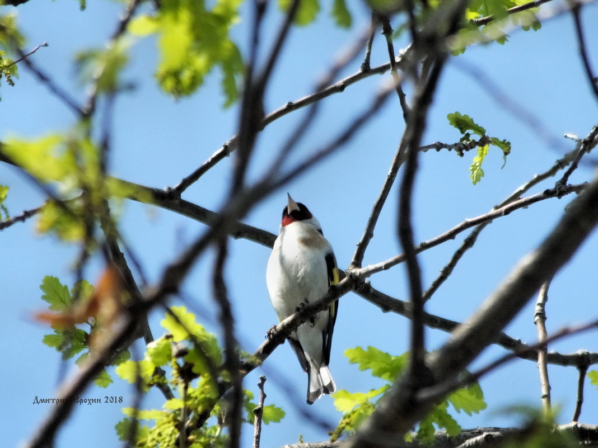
- Actual length of the bird, please. Give it in cm.
- about 12.0cm
- Let's figure out how wide the bird is. Give it in cm.
- about 4.1cm
- What distance separates the bird from the camera, in cm?
- about 58.8cm
